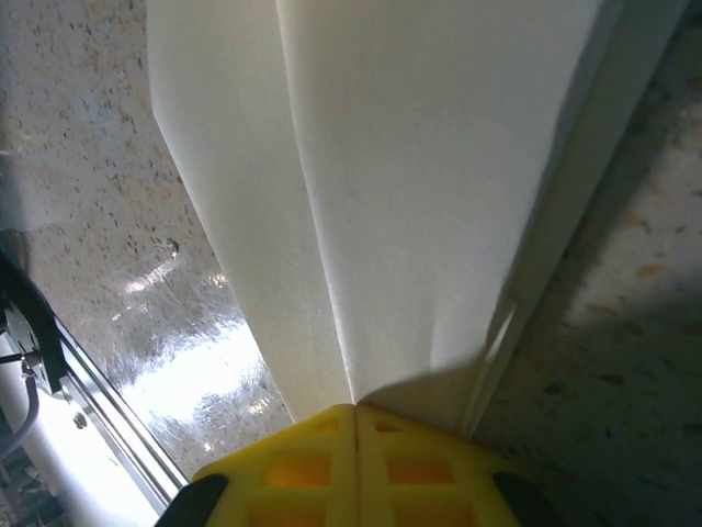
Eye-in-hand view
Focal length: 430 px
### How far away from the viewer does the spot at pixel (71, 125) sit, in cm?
I'd estimate 14.3cm.

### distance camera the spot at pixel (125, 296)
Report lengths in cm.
It's 16.3cm away.

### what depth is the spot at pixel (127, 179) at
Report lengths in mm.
Its depth is about 129mm.

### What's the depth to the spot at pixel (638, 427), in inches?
About 2.2in.

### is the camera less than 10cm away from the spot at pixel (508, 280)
Yes

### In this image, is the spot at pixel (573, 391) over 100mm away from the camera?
No

